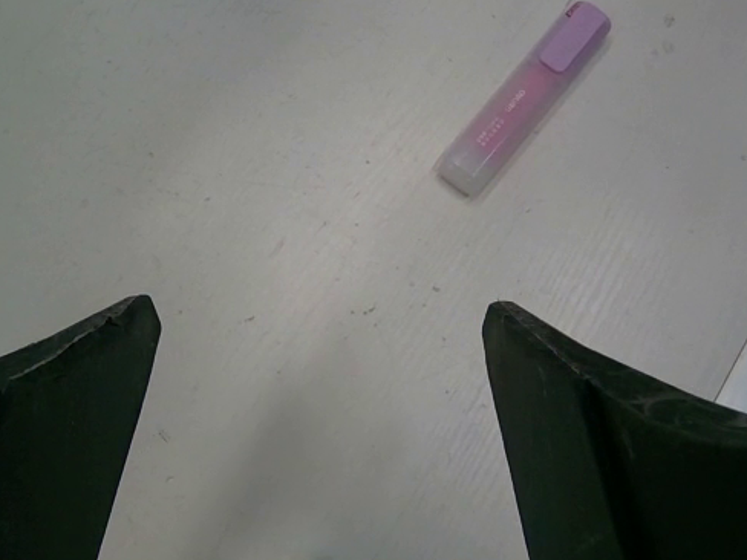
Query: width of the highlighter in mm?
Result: 27 mm
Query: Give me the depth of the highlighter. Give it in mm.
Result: 293 mm
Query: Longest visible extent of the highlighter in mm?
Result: 116 mm
